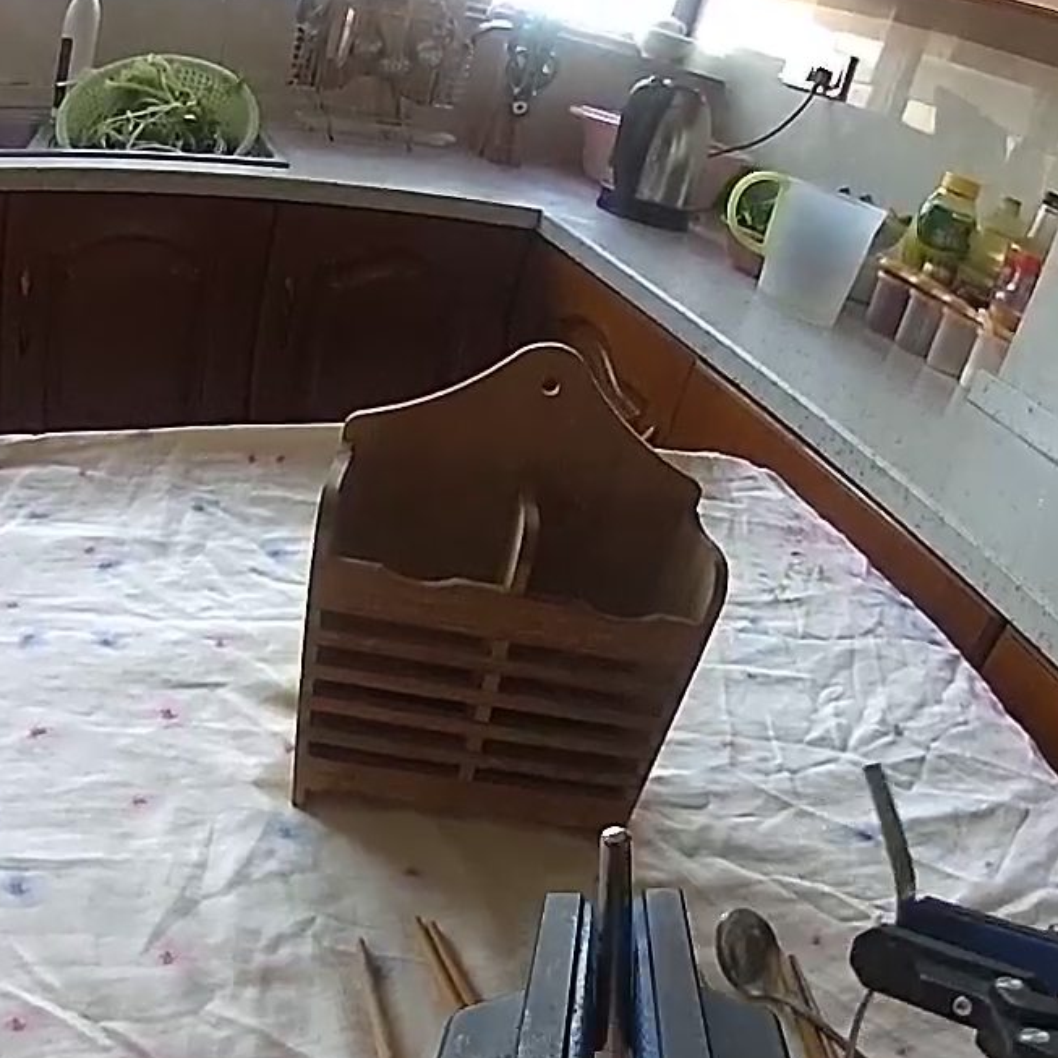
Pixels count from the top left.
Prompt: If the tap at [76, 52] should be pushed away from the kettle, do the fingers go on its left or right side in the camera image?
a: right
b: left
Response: a: right

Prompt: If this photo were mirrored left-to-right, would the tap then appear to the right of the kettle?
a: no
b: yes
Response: b: yes

